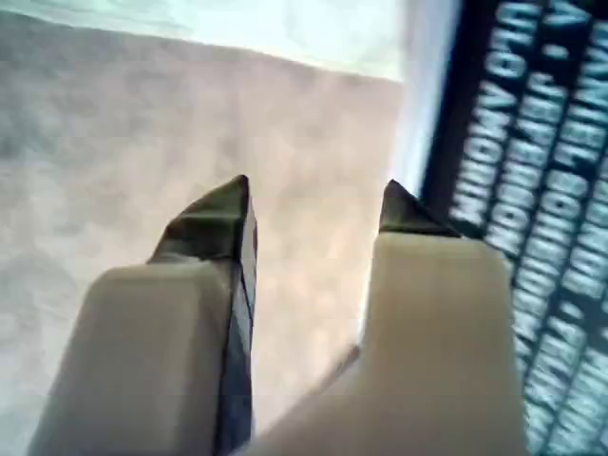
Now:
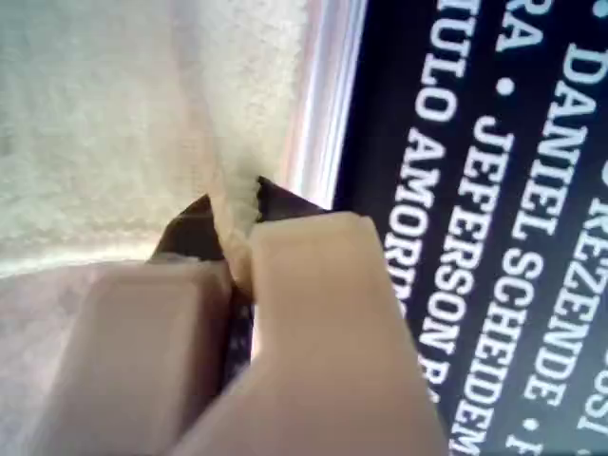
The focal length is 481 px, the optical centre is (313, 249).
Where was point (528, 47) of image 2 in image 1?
[582, 24]
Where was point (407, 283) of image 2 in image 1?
[477, 196]
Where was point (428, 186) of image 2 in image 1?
[500, 126]
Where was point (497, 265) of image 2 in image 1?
[548, 187]
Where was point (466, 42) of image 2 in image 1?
[536, 20]
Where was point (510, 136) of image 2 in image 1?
[564, 89]
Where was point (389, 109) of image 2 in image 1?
[475, 69]
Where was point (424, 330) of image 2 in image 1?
[489, 236]
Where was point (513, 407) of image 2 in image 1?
[554, 298]
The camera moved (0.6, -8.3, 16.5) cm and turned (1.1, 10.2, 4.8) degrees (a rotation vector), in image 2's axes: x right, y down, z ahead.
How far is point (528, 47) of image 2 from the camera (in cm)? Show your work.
In image 1: (582, 24)
Lens distortion: small
With the camera's turn undone = (582, 24) rotated by (-1.1, -10.2, -4.8) degrees = (460, 35)
Parallax in x = 460 − 528 = -68 px
Pixels from centre = 460 − 313 = 147 px
Depth = (focal length × move right − pixels from centre × move ahead) / parallax = (481 × 0.6 − 147 × 16.5) / (-68) = (288.6 − 2425.5) / (-68) = -2136.9 / (-68) = 31.4 cm
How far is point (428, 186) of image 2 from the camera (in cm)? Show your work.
In image 1: (500, 126)
Lens distortion: small
With the camera's turn undone = (500, 126) rotated by (-1.1, -10.2, -4.8) degrees = (397, 131)
Parallax in y = 131 − 186 = -55 px
Pixels from centre = 131 − 249 = -118 px
Depth = (focal length × move down − pixels from centre × move ahead) / parallax = (481 × (-8.3) − (-118) × 16.5) / (-55) = (-3992.3 − (-1947)) / (-55) = -2045.3 / (-55) = 37.2 cm
